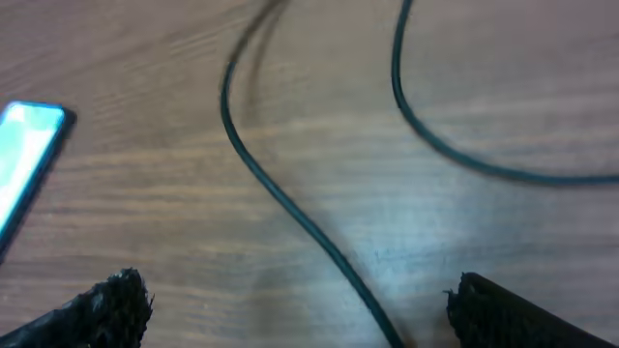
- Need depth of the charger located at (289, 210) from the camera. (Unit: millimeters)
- The charger located at (289, 210) sits about 161 millimeters away.
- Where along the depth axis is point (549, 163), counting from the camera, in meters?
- Looks like 0.136 meters.
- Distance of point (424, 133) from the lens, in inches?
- Around 6.2 inches.
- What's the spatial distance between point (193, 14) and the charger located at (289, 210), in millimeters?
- Straight line: 190 millimeters.
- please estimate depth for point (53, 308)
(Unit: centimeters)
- The camera is 18.9 centimeters from point (53, 308).
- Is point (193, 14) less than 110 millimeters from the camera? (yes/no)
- no
